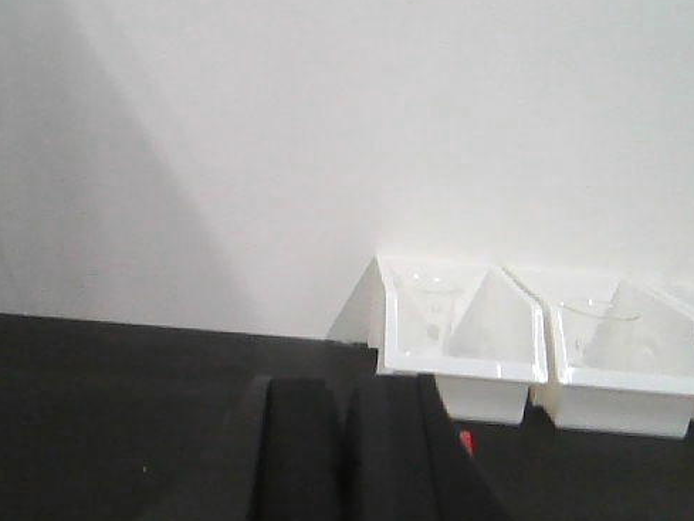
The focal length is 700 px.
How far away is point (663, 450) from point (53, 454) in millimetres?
537

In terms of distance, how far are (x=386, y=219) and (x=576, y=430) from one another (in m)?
0.327

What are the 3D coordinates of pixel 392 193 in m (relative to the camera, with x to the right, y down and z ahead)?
(0.056, -0.082, 0.857)

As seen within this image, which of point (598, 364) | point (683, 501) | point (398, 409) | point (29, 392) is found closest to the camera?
point (398, 409)

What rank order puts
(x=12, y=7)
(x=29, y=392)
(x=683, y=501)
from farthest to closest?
1. (x=12, y=7)
2. (x=29, y=392)
3. (x=683, y=501)

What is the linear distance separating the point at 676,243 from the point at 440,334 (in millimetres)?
325

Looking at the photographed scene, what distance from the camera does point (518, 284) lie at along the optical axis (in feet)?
2.654

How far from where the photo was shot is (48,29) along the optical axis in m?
0.803

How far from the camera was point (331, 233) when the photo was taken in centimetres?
86.4

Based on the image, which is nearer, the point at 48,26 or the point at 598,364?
the point at 598,364

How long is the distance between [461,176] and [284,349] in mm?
300

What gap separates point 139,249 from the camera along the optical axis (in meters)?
0.858

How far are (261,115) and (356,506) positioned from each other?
782 mm

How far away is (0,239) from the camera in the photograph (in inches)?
33.38

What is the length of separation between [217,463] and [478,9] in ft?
2.654

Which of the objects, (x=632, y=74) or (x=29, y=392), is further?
(x=632, y=74)

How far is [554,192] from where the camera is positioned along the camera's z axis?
863 millimetres

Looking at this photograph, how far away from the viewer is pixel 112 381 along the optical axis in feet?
2.286

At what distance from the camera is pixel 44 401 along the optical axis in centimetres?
63.6

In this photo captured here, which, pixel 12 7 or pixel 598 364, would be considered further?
pixel 12 7

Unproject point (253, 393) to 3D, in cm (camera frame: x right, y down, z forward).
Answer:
(-1.5, 2.1, 11.1)

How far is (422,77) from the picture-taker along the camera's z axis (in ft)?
2.720

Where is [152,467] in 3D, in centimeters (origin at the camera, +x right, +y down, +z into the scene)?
(-14.9, 15.9, 54.3)
